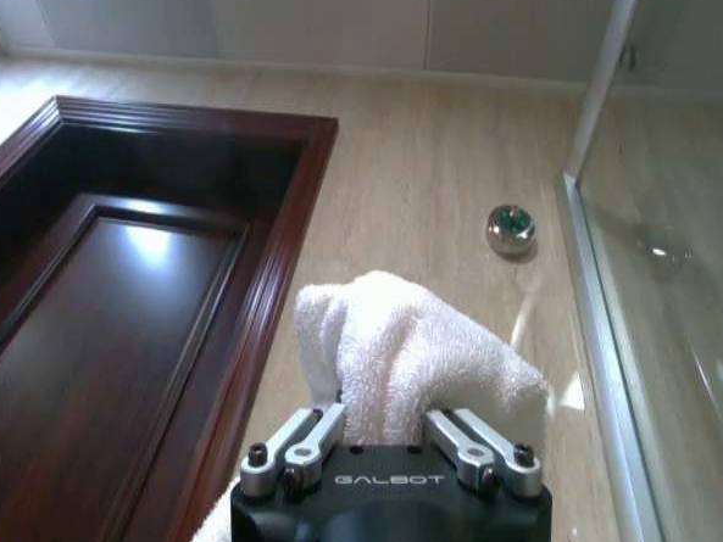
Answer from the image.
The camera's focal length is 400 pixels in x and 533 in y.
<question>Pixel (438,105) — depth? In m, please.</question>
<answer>1.051 metres</answer>
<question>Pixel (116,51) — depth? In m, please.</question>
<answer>1.264 metres</answer>
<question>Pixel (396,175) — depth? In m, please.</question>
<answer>0.897 metres</answer>
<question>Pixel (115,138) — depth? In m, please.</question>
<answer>1.036 metres</answer>
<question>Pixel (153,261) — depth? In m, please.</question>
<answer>0.922 metres</answer>
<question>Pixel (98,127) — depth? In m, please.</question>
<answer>1.033 metres</answer>
